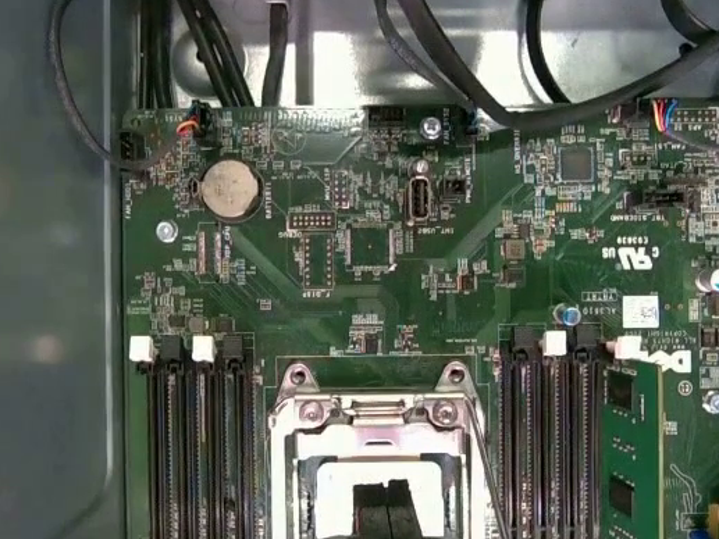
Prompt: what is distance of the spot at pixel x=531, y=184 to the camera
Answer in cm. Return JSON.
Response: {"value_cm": 19.8}

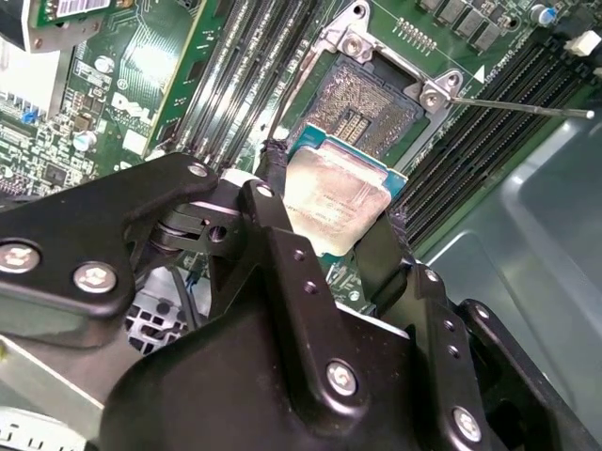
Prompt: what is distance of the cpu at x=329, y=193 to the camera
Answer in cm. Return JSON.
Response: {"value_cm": 14.4}

